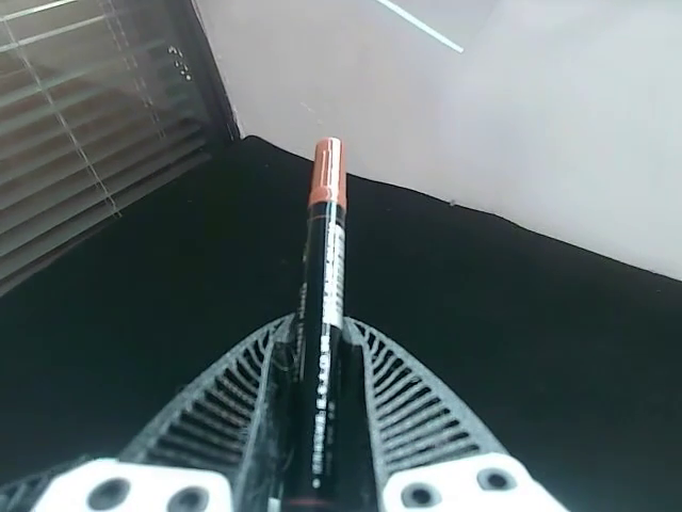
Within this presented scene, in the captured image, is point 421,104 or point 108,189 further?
point 108,189

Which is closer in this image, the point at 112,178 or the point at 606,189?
the point at 606,189

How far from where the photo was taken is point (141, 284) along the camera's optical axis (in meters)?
0.481

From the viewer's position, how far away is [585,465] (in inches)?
11.47

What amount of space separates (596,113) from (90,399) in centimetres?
43.5

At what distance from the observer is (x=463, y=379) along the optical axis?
347 millimetres

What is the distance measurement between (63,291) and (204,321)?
17.3 centimetres

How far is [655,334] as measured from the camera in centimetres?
34.5

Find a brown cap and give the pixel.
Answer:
(328,174)

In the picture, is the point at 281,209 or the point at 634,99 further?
the point at 281,209

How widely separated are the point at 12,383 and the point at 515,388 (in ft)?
1.351

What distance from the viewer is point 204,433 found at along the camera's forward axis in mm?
90

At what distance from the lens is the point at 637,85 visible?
296 millimetres

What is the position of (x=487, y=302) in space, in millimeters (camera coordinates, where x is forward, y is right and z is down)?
(393, 110, 38)

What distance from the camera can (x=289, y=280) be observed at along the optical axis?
453 millimetres

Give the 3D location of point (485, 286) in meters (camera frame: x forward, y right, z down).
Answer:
(0.406, 0.112, 0.025)

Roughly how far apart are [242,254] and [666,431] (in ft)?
1.244

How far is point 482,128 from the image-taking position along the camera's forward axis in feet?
1.293
